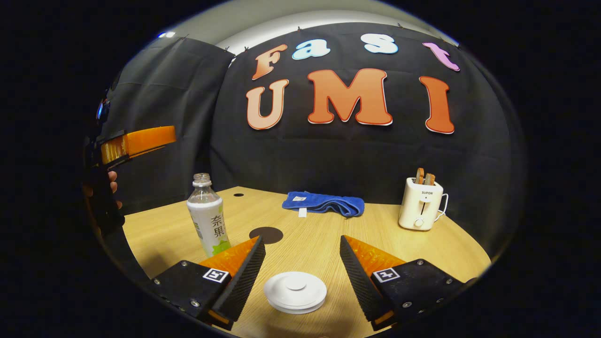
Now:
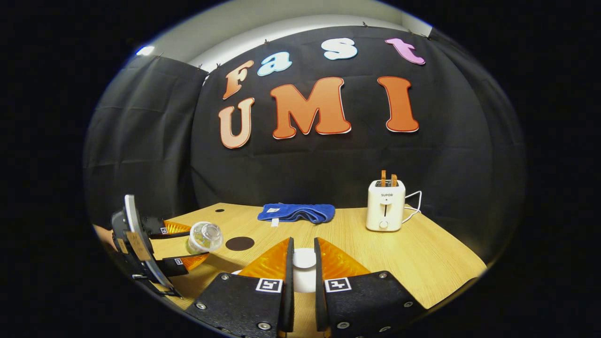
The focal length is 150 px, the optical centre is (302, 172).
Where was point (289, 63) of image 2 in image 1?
[327, 50]
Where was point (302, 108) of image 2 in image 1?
[342, 94]
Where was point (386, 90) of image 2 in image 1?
[427, 90]
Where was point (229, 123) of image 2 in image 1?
[258, 103]
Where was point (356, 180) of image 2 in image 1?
[387, 176]
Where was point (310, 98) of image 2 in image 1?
[351, 86]
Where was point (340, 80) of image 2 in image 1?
[382, 73]
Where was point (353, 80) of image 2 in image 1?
[395, 75]
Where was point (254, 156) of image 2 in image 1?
[283, 139]
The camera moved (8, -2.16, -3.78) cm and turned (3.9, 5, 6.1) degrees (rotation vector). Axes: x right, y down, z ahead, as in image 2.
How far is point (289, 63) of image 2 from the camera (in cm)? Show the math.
Same point in image 1: (327, 50)
Lens distortion: too large to triangulate
Depth ≈ 59.9 cm
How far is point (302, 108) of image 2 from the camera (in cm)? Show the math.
Same point in image 1: (342, 94)
Lens distortion: too large to triangulate
Depth ≈ 60.7 cm
